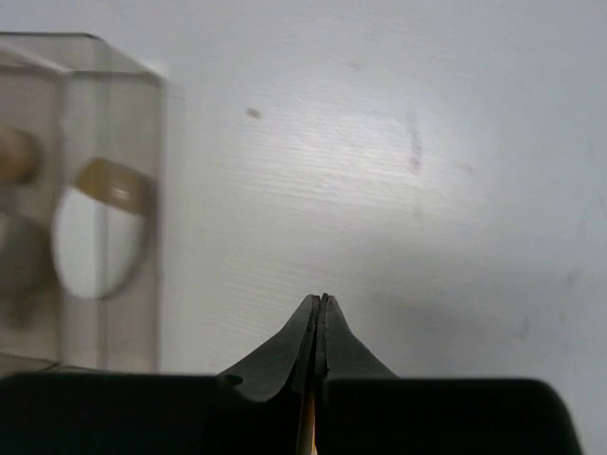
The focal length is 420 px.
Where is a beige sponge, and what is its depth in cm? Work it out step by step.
Position in the image: (16, 158)
Edges: (20, 130), (20, 183)
Apparent size = 183 − 130 = 53 px
Physical size ≈ 3.7 cm
Depth = focal length × physical size ÷ apparent size = 420 × 3.7 ÷ 53 = 29.3 cm
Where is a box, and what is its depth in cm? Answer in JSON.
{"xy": [106, 64], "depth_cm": 29.0}
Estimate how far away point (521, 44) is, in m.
0.25
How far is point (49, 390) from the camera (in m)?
0.03
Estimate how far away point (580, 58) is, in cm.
24.9
